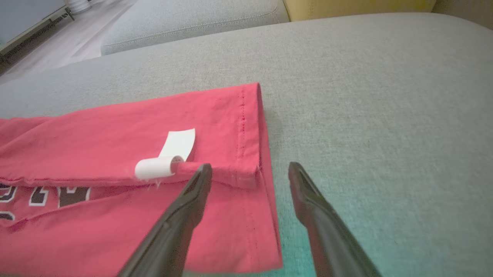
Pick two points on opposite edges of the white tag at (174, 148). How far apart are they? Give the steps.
Real size ~ 5.4 cm
Edges: (144, 179), (194, 129)
Apparent size = sqrt((194 - 144)**2 + (179 - 129)**2) = 71 px
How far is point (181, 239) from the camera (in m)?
0.069
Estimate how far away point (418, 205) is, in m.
0.124
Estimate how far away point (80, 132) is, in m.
0.177
